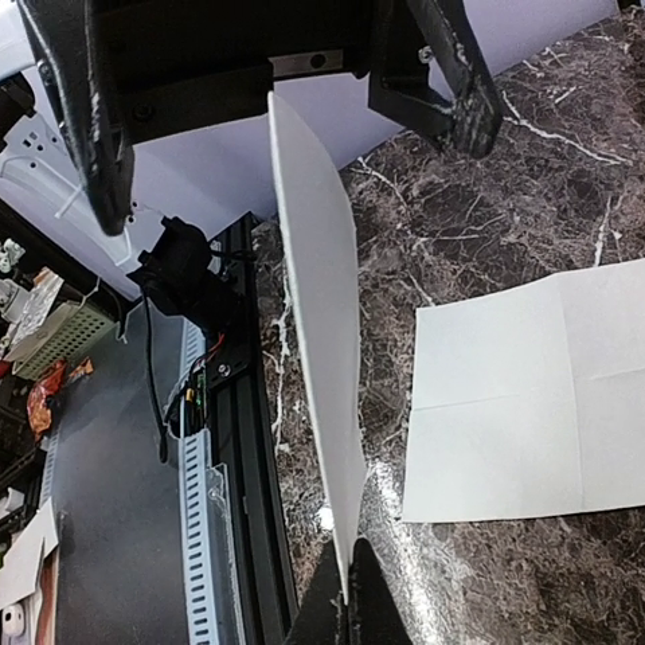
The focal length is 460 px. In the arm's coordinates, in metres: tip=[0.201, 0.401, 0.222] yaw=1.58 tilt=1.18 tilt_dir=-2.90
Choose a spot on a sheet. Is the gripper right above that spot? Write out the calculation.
Sheet: pixel (583, 390)
Going straight down, the gripper lands at: (519, 593)
Error right in the image: about 0.069 m
Error up in the image: about 0.125 m
Image right, in the arm's axes = (cos(yaw), sin(yaw)) = (cos(1.58), sin(1.58)) = (-0.009, 1.000)
Image up, in the arm's axes = (-sin(yaw), cos(yaw)) = (-1.000, -0.009)
Move = error right * image right + error up * image up = 0.069 * (-0.009, 1.000) + 0.125 * (-1.000, -0.009) = (-0.126, 0.068) m
Target = tip + move = (0.201, 0.401) + (-0.126, 0.068) = (0.075, 0.469) m
Distance to move = sqrt((-0.126)^2 + 0.068^2) = 0.143 m
Lined up (within 0.02 m)? 0.143 >= 0.02, so no
